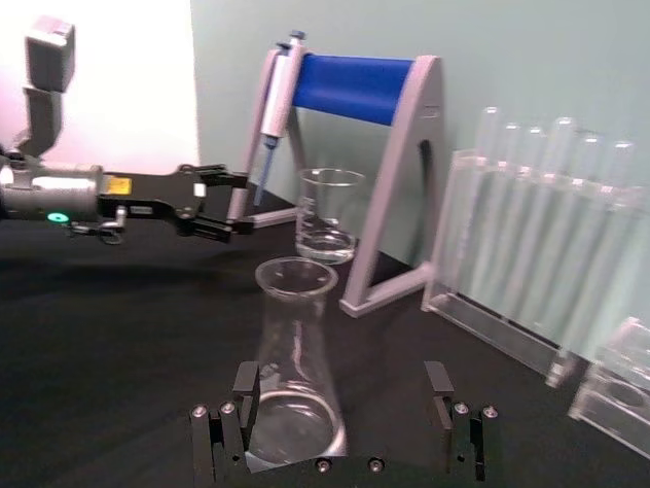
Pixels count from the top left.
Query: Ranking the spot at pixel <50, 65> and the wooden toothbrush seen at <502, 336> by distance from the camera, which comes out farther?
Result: I can't tell, because I don't see any wooden toothbrush.
